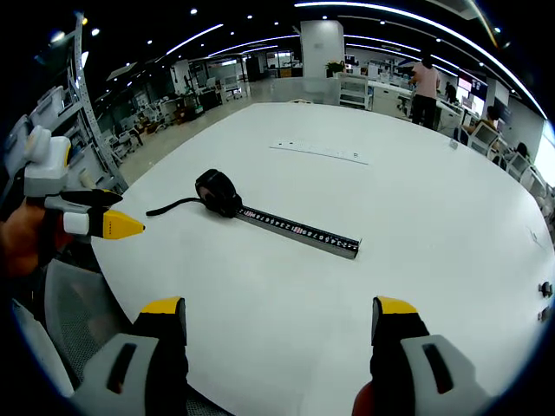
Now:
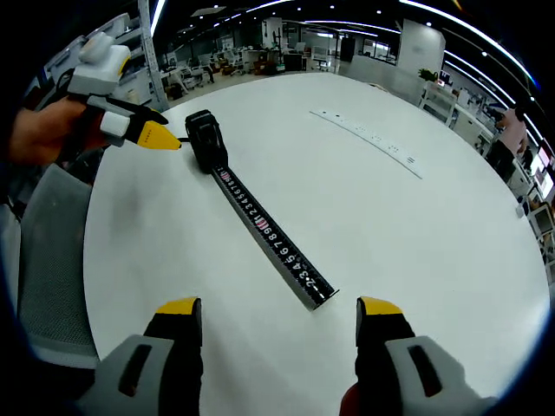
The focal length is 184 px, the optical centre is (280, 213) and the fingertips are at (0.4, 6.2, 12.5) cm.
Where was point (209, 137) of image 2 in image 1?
[222, 192]
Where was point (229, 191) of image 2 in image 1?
[262, 222]
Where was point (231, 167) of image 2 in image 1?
[246, 207]
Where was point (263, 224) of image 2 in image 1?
[299, 230]
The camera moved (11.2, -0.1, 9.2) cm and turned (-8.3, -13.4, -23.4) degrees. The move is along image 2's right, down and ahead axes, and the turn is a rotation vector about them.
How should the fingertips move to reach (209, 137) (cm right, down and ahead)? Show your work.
Match in image 1: (222, 192)
Lens distortion: too large to triangulate
Depth ≈ 22.7 cm
Right of the camera ≈ -10.0 cm
Down from the camera ≈ -10.7 cm
Offset = (right, down, depth) − fingertips = (-10.0, -10.7, 22.7) − (0.4, 6.2, 12.5) = (-10.4, -16.9, 10.2) cm
Between the fingers? no
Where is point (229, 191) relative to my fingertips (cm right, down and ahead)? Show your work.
Match in image 1: (262, 222)
Lens distortion: small
Corrected for the turn = (262, 222) rotated by (8.3, 13.4, 23.4) degrees = (307, 197)
Shift in x = 307 − 229 = 78 px
Pixels from centre = 307 − 280 = 27 px
Depth = (focal length × move right − pixels from centre × move ahead) ÷ shift = (184 × 11.2 − 27 × 9.2) ÷ 78 = (2060.8 − 248.4) ÷ 78 = 1812.4 ÷ 78 = 23.2 cm
Right of the camera ≈ -6.7 cm
Down from the camera ≈ -2.8 cm
Offset = (right, down, depth) − fingertips = (-6.7, -2.8, 23.2) − (0.4, 6.2, 12.5) = (-7.1, -9.0, 10.7) cm
Between the fingers? no
